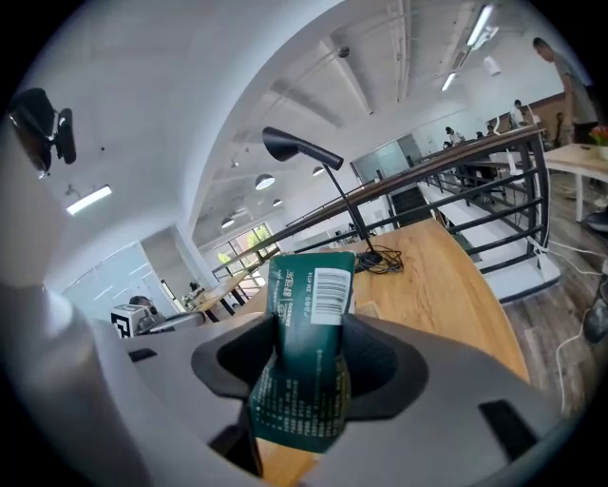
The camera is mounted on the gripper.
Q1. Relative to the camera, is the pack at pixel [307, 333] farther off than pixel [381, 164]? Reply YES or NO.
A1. NO

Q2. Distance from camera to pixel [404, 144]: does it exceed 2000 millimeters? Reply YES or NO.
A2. YES

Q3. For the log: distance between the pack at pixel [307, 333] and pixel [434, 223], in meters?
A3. About 0.699 meters apart.

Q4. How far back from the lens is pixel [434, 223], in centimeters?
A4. It's about 49.3 centimeters away.

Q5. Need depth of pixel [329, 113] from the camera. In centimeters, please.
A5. Depth: 365.3 centimeters.

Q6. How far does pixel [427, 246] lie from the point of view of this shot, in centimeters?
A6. Its depth is about 40.5 centimeters.

